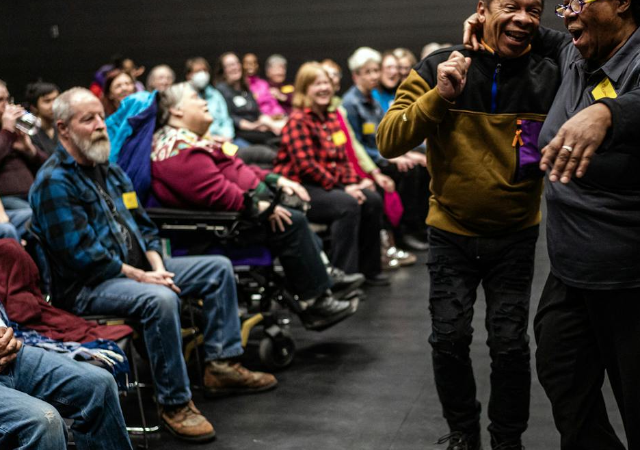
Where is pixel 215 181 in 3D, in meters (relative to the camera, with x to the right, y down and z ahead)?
(-0.45, -0.18, 4.11)

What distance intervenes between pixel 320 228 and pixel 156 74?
3.86 metres

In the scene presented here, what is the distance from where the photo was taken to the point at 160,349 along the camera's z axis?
132 inches

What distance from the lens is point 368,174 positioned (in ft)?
19.4

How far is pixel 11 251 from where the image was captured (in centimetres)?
305

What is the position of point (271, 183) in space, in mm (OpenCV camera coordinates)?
(-233, -197, 4613)

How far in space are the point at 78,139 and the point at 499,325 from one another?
170 cm

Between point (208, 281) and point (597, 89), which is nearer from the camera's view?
point (597, 89)

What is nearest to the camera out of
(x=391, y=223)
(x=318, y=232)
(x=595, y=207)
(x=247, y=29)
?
(x=595, y=207)

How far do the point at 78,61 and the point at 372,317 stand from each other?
8.40 metres

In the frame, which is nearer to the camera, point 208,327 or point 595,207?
point 595,207

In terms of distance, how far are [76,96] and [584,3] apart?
209 cm

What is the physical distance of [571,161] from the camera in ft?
5.83

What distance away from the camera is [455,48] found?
106 inches

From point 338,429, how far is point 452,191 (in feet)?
3.66

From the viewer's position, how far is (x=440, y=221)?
9.11 feet

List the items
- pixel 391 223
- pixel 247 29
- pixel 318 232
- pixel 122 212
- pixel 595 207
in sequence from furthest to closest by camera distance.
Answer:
pixel 247 29
pixel 391 223
pixel 318 232
pixel 122 212
pixel 595 207

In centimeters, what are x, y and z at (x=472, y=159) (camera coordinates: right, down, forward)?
(42, -18, 267)

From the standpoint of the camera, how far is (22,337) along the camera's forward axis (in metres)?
2.83

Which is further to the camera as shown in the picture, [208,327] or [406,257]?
[406,257]

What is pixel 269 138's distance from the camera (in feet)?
28.3

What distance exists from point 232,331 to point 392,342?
893mm

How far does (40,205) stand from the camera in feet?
11.1
